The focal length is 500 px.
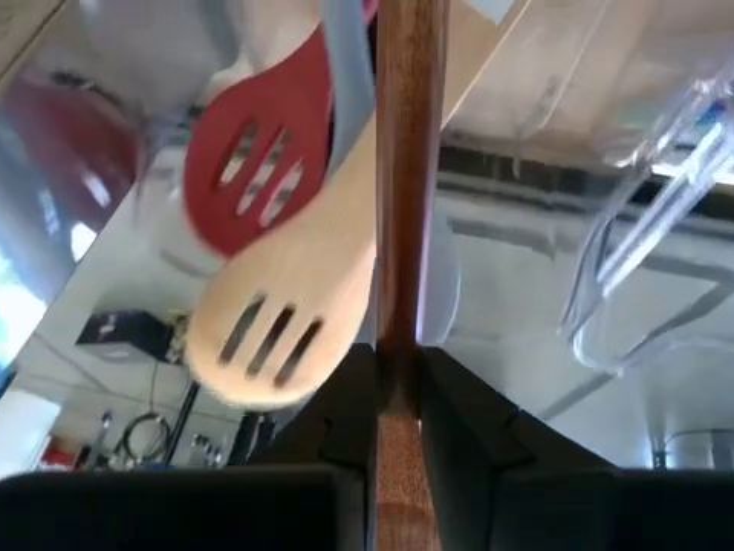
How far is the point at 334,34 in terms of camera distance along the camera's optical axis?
14.4 cm

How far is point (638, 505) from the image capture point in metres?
0.036

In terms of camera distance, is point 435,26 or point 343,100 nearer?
point 435,26

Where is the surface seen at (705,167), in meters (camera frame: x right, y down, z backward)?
(0.164, -0.052, -0.243)

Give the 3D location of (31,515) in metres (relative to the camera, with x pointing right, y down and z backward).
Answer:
(-0.025, 0.018, -0.035)

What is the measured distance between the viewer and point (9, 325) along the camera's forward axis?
5.70 inches

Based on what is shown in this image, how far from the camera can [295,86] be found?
0.167 meters

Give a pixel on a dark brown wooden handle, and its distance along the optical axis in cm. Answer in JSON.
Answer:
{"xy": [405, 182], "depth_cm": 8.5}

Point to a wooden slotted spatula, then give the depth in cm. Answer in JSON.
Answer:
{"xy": [280, 331], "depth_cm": 18.5}

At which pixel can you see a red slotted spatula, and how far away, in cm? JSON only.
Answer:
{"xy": [248, 169], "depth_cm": 19.6}

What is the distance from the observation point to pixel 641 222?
0.283m

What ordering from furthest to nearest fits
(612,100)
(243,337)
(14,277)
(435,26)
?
(612,100), (243,337), (14,277), (435,26)

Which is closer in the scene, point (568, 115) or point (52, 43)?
point (52, 43)

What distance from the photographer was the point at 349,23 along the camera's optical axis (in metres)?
0.141

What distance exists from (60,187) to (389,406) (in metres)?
0.132

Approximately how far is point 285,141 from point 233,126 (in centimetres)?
2.3

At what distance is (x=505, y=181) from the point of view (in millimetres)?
279

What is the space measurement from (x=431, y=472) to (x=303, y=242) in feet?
0.321

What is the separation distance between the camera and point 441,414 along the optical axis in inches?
3.21

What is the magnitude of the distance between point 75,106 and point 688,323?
0.399 m
